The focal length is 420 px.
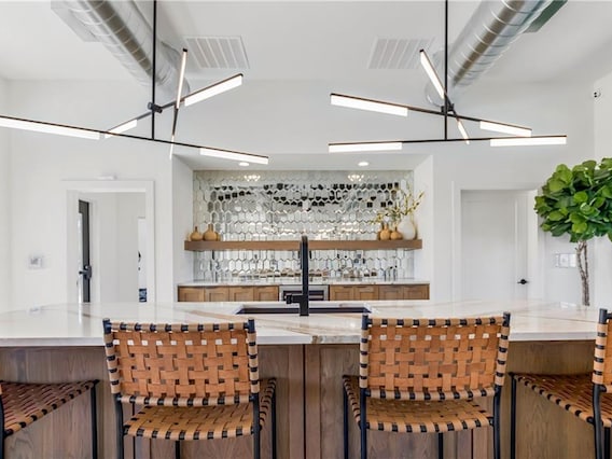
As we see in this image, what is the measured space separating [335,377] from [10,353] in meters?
1.51

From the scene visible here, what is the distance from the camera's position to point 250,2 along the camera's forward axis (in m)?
2.93

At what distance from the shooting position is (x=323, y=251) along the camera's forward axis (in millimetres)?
5319

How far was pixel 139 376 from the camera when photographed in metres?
1.52

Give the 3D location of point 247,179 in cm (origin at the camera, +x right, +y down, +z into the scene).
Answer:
(-73, -63, 530)

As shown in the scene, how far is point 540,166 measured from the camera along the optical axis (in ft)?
14.7

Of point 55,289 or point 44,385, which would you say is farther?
point 55,289

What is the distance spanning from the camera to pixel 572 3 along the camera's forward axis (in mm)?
2888

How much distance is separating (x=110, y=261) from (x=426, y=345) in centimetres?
578

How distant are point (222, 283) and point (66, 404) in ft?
8.63

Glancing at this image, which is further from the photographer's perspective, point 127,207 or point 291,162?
point 127,207

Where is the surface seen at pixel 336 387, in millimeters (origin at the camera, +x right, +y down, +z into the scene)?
(144, 738, 1975)

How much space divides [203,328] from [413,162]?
3.88 meters

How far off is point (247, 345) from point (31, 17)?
3.10 m

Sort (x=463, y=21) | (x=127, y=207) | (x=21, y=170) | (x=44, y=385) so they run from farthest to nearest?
(x=127, y=207) → (x=21, y=170) → (x=463, y=21) → (x=44, y=385)

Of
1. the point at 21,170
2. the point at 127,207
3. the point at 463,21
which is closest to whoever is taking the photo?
the point at 463,21

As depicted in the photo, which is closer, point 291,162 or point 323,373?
point 323,373

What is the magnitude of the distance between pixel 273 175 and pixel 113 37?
2706 mm

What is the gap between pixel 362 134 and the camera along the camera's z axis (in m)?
4.45

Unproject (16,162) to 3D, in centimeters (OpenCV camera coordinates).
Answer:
(-302, -70, 444)

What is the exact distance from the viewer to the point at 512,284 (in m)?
4.74

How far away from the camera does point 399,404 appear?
67.2 inches

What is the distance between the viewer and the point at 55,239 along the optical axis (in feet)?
14.7
